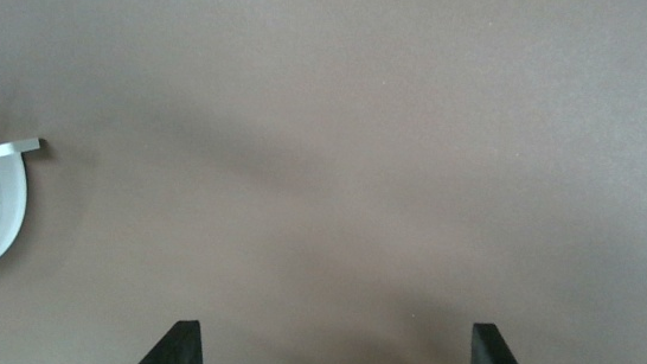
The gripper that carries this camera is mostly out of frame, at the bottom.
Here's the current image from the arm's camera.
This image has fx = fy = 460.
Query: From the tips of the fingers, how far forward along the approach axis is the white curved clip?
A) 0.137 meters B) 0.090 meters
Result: A
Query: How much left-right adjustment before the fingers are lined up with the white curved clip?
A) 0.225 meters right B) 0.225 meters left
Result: B
